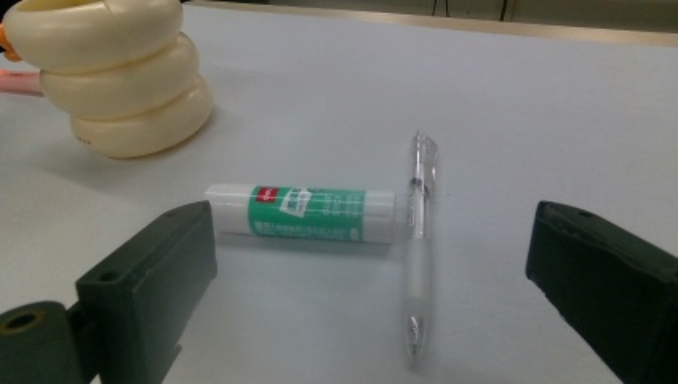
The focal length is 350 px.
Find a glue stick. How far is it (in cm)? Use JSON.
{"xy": [344, 215], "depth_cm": 16.2}
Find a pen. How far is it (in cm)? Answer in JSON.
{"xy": [418, 271], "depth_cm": 15.6}
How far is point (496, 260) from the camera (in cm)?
15.9
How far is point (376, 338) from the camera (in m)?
0.14
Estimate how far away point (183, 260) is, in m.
0.07
